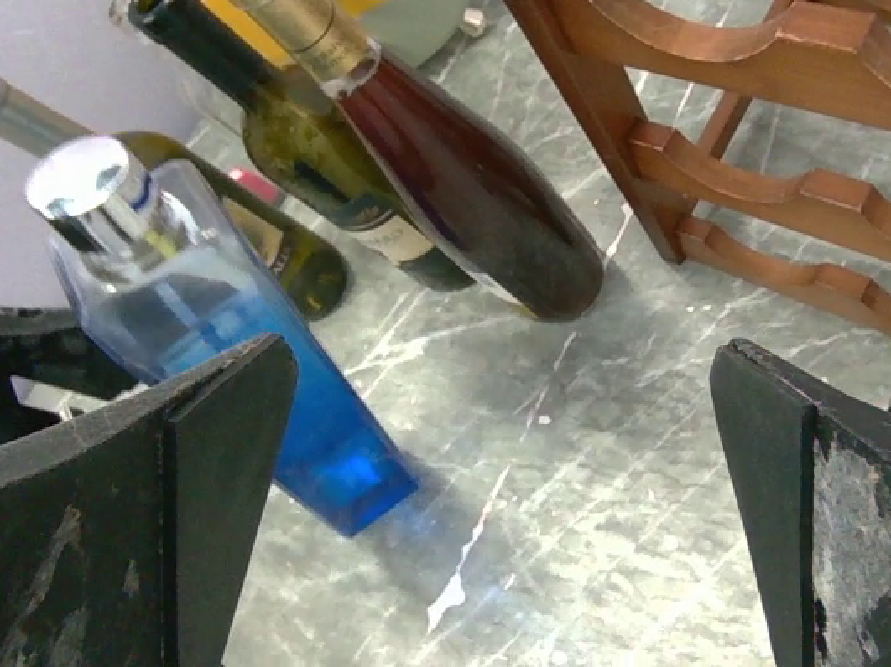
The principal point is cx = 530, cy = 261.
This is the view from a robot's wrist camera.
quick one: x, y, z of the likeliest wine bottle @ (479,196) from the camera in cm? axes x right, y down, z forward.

(-2.6, -3.3, 37.5)

